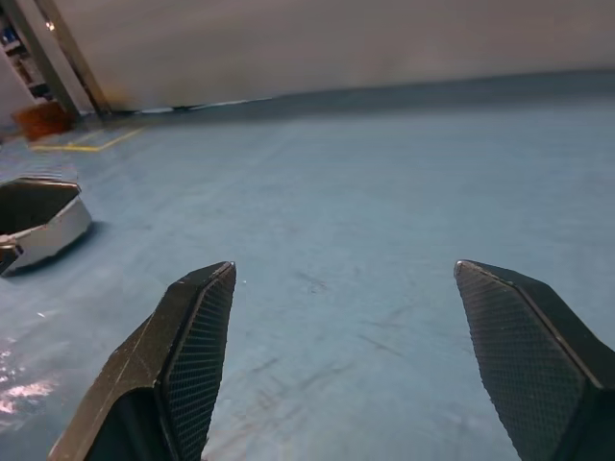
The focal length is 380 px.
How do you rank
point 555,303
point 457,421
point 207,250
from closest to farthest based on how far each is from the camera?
point 555,303, point 457,421, point 207,250

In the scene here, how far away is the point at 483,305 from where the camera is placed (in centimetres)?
9.1

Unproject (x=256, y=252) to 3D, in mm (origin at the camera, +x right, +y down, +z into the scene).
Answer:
(-36, 17, 285)

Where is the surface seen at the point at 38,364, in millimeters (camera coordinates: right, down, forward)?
(-173, 88, 244)

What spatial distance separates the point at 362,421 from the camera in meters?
0.155

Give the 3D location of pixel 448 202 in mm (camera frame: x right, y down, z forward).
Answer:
(105, -20, 275)

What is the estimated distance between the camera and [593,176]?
0.851ft

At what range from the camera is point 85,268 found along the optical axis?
0.334 meters

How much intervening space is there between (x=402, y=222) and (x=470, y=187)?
2.50 inches

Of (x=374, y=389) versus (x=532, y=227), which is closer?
(x=374, y=389)

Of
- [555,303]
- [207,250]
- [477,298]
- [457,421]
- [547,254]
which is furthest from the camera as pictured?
[207,250]

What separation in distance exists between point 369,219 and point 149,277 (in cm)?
17.6

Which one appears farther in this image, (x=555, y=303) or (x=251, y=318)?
(x=251, y=318)

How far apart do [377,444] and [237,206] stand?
0.832 feet

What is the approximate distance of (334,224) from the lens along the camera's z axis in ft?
0.951

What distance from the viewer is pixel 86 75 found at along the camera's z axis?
89.3 centimetres

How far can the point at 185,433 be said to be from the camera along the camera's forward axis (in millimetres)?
68

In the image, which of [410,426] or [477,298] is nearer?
[477,298]

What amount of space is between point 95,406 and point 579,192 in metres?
0.290

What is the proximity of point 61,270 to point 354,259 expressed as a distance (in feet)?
0.887

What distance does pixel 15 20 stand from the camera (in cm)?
85.5

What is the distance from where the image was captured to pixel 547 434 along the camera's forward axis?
2.63 inches

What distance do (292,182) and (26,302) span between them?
25.2 centimetres
